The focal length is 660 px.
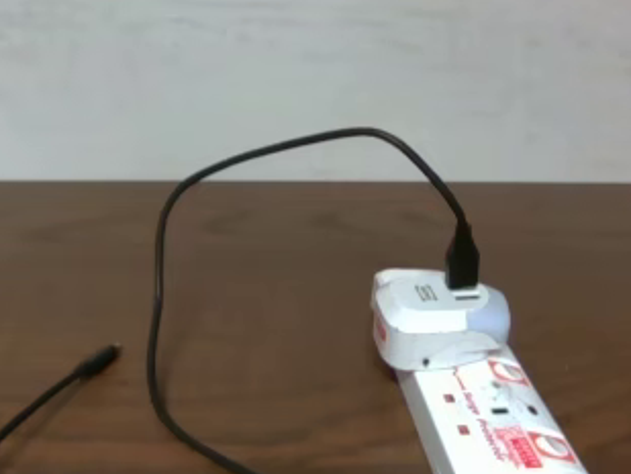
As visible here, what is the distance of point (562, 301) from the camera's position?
452 mm

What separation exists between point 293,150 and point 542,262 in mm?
237

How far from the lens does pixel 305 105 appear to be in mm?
583

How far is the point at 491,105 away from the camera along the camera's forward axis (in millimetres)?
602

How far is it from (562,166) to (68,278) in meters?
0.453

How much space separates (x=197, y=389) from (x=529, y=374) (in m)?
0.190

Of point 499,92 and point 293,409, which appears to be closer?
point 293,409

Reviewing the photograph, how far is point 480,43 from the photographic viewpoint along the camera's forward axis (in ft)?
1.891

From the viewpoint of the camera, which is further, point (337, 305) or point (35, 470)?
point (337, 305)

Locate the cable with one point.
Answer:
[160, 264]

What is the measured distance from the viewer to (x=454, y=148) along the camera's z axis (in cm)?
61.6

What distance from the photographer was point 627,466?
32.2cm

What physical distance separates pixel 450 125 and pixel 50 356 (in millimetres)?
395

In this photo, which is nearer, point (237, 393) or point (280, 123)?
point (237, 393)

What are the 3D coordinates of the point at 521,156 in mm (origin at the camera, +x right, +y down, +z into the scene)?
(190, -74, 628)

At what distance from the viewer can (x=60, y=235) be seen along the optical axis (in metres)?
0.515

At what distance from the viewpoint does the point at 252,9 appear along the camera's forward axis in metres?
0.543

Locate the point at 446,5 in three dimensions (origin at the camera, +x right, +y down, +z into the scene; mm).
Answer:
(106, -189, 559)

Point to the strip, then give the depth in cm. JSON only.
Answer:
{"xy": [513, 446], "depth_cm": 29.6}
